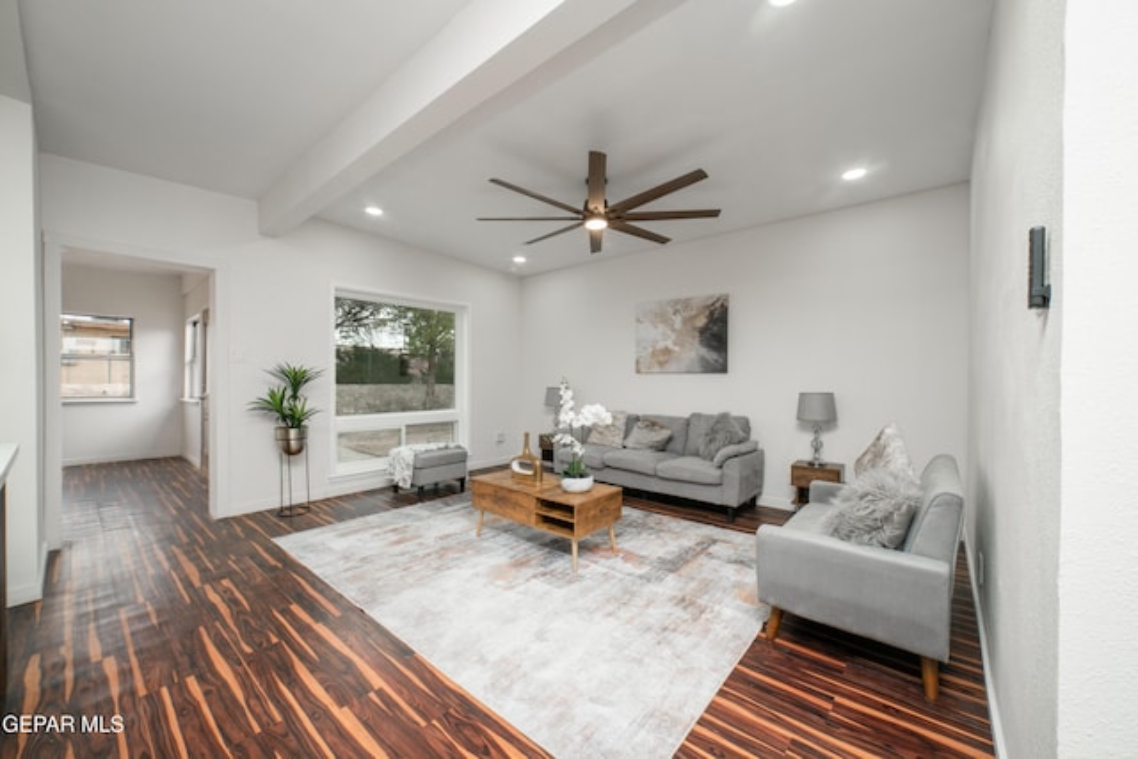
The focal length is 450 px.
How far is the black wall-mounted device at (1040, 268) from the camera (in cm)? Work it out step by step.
Endpoints: (1039, 226), (1038, 309)
Physical size ~ 18.6 cm
Size in pixels = sqrt((1039 - 1038)**2 + (309 - 226)**2) = 83 px
Distance = focal length * physical size / size in pixels = 450 * 18.6 / 83 = 100.8 cm
